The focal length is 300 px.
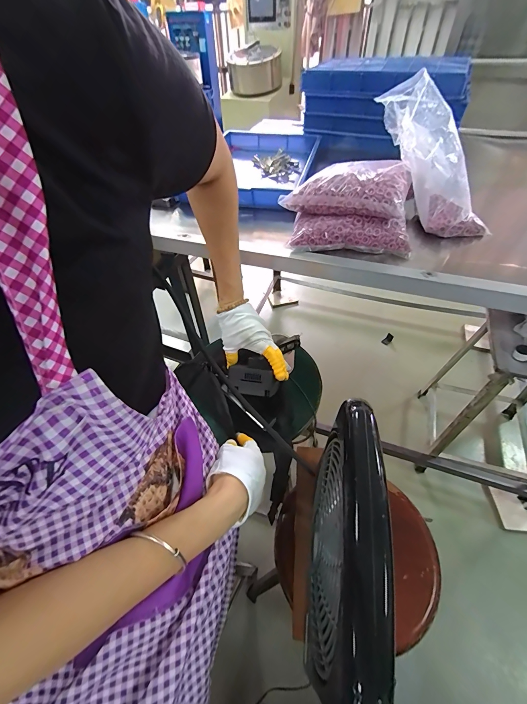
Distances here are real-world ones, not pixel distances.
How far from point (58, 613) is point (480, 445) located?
1.32 m

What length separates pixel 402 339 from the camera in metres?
1.43

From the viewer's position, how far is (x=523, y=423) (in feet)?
3.42

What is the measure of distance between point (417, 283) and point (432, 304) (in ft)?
3.54

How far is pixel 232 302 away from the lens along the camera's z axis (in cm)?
48.6

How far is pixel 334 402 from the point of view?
4.570ft

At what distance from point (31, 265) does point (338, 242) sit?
1.565 ft

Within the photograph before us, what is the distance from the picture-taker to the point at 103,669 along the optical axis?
24.2 centimetres

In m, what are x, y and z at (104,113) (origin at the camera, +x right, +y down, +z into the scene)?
(-0.071, -0.105, 0.133)

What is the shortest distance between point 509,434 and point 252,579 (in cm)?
105.6

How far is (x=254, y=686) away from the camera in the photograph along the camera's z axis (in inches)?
28.51

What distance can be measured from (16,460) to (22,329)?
71 millimetres

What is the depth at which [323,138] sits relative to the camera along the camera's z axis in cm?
90.5

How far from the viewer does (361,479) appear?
0.30 meters

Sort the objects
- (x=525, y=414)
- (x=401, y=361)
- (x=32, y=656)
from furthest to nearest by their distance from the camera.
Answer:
(x=401, y=361) → (x=525, y=414) → (x=32, y=656)

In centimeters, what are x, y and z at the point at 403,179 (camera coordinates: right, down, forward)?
(22.6, -27.9, 48.6)

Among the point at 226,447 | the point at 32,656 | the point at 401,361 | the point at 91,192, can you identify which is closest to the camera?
the point at 91,192

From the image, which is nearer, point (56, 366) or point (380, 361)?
point (56, 366)

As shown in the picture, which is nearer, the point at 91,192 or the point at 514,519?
the point at 91,192

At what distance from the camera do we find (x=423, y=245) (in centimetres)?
57.1

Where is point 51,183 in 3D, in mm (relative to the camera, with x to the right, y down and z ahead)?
(-91, -72, 128)

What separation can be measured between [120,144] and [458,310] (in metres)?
1.57

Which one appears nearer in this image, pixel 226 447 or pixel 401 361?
pixel 226 447
